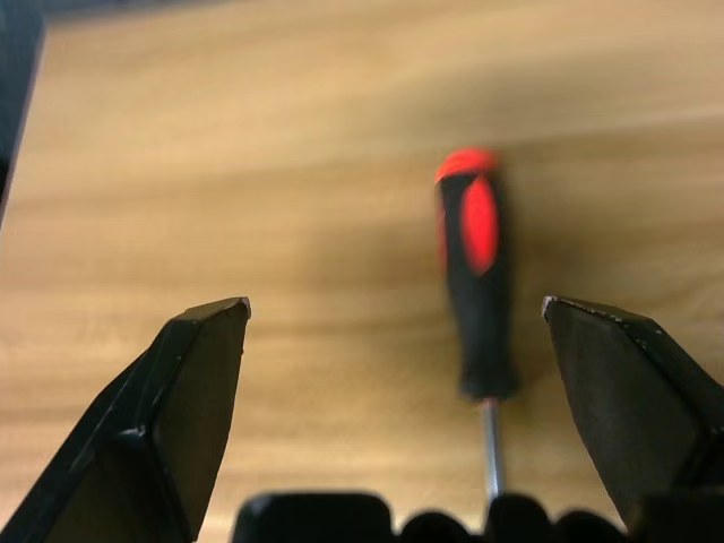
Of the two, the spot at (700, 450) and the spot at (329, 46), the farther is the spot at (329, 46).
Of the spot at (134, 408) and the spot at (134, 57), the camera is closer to the spot at (134, 408).
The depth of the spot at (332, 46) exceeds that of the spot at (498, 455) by 6 cm.
